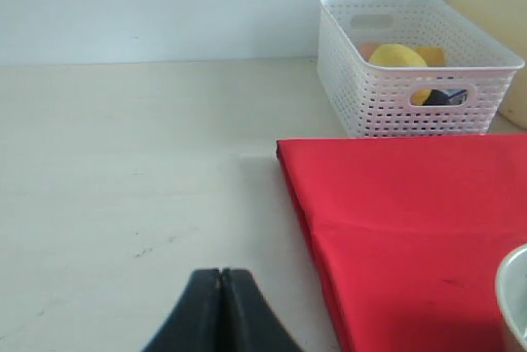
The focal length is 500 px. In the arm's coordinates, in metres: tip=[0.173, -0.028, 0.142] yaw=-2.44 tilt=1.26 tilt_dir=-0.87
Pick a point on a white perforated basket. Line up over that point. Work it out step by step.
White perforated basket: at (369, 95)
Where the gripper would land: below the image
Error right in the image ≈ 0.136 m
Error up in the image ≈ 0.334 m
Image right, in the arm's axes = (cos(yaw), sin(yaw)) = (cos(-2.44), sin(-2.44)) = (-0.764, -0.645)
Image up, in the arm's axes = (-sin(yaw), cos(yaw)) = (0.645, -0.764)
Move = error right × image right + error up × image up = 0.136 × (-0.764, -0.645) + 0.334 × (0.645, -0.764) = (0.112, -0.343) m
New position = tip + move = (0.173, -0.028) + (0.112, -0.343) = (0.285, -0.371) m
Length of the move = √(0.112² + (-0.343)²) = 0.361 m
Lined up already (within 0.02 m)? 0.361 ≥ 0.02, so no
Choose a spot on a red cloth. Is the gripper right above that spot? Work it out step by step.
Red cloth: at (412, 221)
Where the gripper would land: below the image
Error right in the image ≈ 0.148 m
Error up in the image ≈ 0.210 m
Image right, in the arm's axes = (cos(yaw), sin(yaw)) = (cos(-2.44), sin(-2.44)) = (-0.764, -0.645)
Image up, in the arm's axes = (-sin(yaw), cos(yaw)) = (0.645, -0.764)
Move = error right × image right + error up × image up = 0.148 × (-0.764, -0.645) + 0.210 × (0.645, -0.764) = (0.022, -0.256) m
New position = tip + move = (0.173, -0.028) + (0.022, -0.256) = (0.195, -0.284) m
Length of the move = √(0.022² + (-0.256)²) = 0.257 m
Lined up (within 0.02 m)? 0.257 ≥ 0.02, so no
